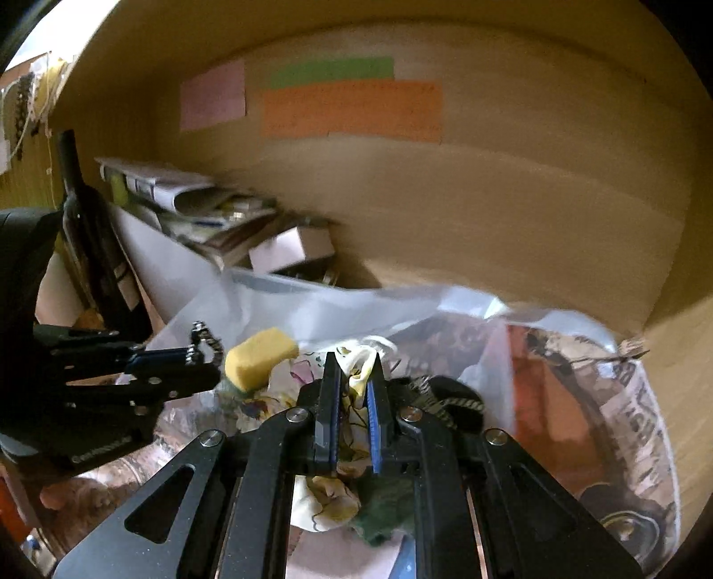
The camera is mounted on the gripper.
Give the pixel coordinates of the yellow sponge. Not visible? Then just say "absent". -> 261,356
